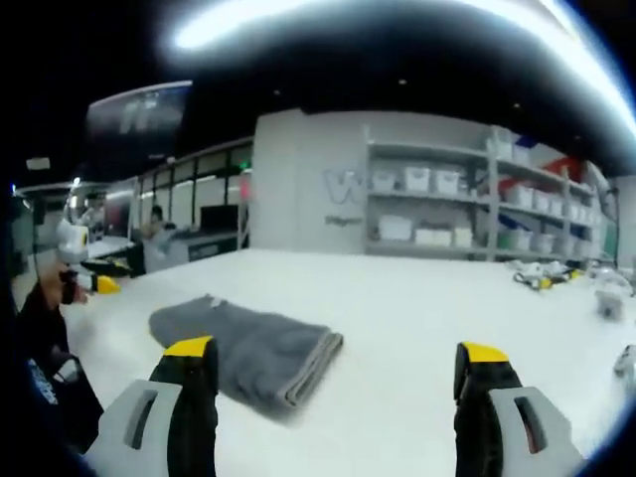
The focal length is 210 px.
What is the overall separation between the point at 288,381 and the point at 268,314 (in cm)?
18.1

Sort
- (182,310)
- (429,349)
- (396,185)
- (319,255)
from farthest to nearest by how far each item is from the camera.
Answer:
(396,185) → (319,255) → (182,310) → (429,349)

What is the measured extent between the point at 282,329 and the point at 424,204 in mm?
2808

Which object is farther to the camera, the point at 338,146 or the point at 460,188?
the point at 338,146

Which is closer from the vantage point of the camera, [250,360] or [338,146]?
[250,360]

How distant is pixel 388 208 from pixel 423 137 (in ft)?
4.077

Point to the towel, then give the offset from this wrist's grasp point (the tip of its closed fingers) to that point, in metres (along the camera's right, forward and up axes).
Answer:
[248,344], offset (-0.129, 0.135, -0.083)

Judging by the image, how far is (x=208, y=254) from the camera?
241.0cm

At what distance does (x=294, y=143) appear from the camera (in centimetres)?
288.0

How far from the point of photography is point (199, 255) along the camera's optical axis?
2.252m

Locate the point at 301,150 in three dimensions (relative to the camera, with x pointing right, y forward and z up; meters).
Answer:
(-0.436, 2.879, 1.441)

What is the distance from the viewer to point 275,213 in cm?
303.8

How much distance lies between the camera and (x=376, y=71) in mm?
2034

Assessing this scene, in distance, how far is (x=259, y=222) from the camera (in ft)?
10.132

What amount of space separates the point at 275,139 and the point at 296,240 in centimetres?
164.2

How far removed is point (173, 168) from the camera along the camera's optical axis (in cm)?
412.4

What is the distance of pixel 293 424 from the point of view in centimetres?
16.3

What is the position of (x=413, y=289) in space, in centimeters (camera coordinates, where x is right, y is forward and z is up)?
(26.0, 61.6, -13.2)
